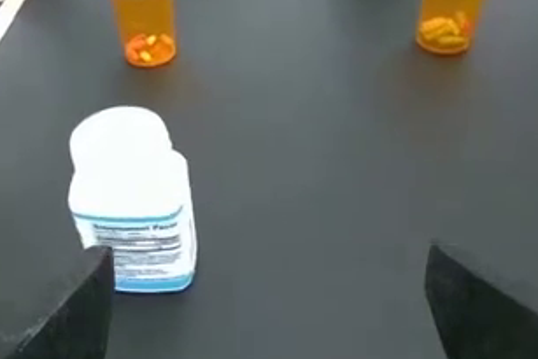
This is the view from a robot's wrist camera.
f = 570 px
Operator: Does the white bottle have a width larger than 2 cm?
Robot: Yes.
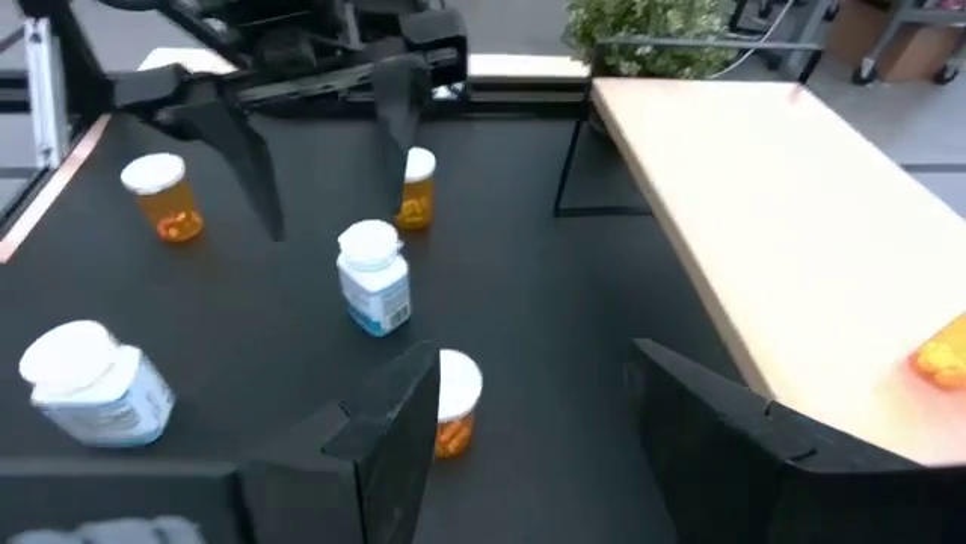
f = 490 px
Operator: Does the white-capped medicine bottle seen at (x=101, y=393) have a width larger than 10 cm?
Robot: No.
